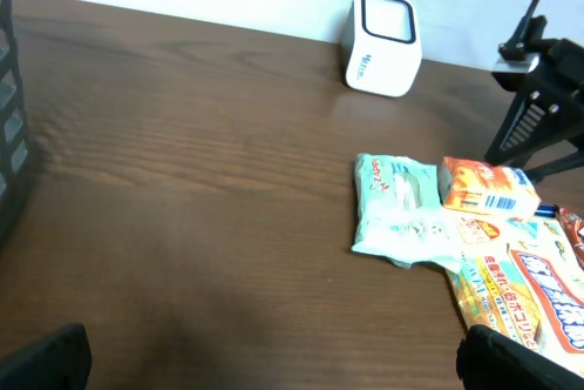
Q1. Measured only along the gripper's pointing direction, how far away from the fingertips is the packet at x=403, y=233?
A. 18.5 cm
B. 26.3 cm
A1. A

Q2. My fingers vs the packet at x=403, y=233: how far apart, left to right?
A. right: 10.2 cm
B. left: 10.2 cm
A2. A

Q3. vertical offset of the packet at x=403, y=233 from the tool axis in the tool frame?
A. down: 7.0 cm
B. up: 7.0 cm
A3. A

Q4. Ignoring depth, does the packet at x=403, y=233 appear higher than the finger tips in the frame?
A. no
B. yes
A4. B

